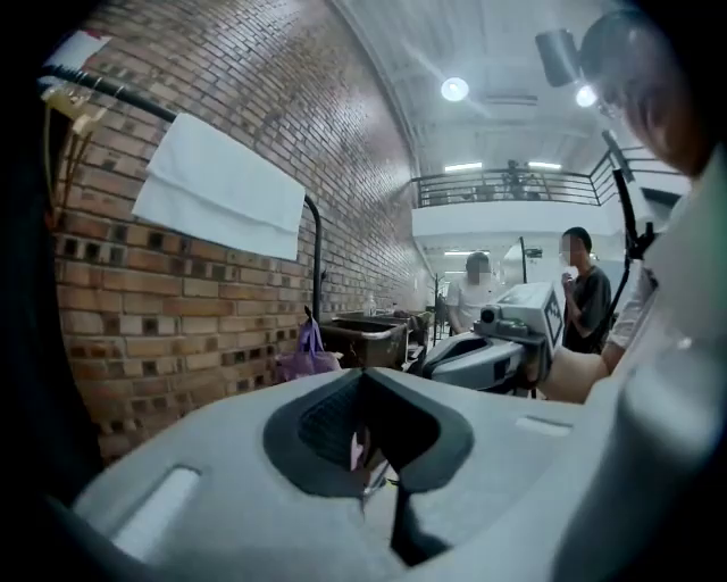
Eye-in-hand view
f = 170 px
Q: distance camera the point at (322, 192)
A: 0.933 m
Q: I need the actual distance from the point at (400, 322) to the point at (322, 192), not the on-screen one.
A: 0.869 m
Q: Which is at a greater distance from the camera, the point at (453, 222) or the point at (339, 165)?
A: the point at (453, 222)
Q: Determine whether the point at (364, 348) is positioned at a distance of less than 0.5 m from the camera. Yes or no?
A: no
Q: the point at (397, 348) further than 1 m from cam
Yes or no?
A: no
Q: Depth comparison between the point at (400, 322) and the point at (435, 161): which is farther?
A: the point at (435, 161)
